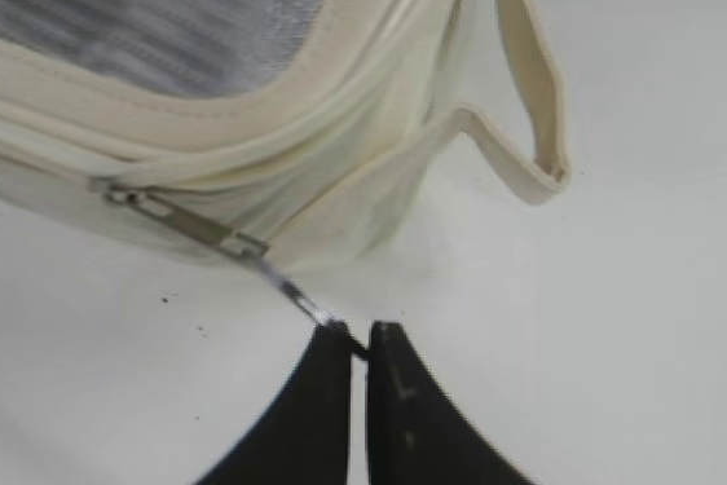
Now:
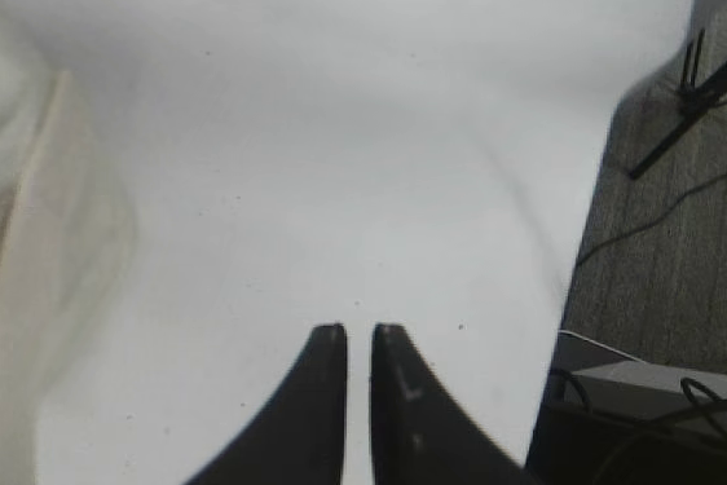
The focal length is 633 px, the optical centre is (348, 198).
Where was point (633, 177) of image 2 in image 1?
out of view
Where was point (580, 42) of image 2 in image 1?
out of view
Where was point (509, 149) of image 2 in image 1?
out of view
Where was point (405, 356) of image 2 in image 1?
on the gripper
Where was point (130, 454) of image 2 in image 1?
[504, 201]
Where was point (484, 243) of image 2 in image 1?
out of view
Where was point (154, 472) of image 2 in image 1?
[527, 218]
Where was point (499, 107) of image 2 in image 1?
out of view
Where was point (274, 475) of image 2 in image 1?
on the gripper
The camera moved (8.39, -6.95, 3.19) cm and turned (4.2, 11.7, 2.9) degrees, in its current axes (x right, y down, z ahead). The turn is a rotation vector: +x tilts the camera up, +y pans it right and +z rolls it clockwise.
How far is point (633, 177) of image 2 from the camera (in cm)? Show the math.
In image 1: out of view, so can't triangulate
Estimated depth ≈ 133.2 cm
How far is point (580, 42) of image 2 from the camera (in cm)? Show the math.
In image 1: out of view, so can't triangulate
Estimated depth ≈ 29.2 cm
